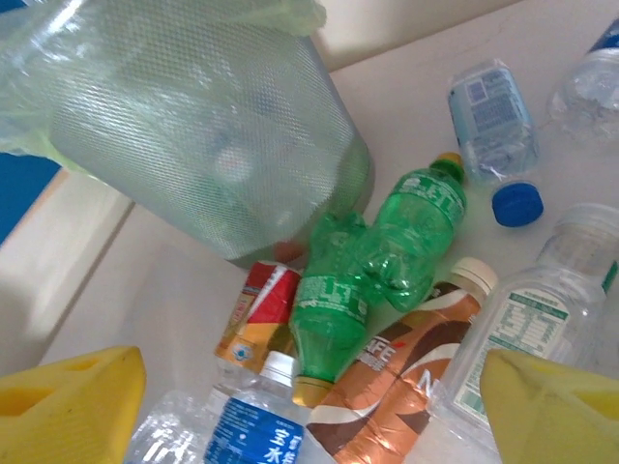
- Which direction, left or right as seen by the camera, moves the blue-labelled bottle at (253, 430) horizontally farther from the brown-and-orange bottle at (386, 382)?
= left
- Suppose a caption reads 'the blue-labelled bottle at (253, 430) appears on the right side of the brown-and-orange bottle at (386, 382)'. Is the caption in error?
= yes
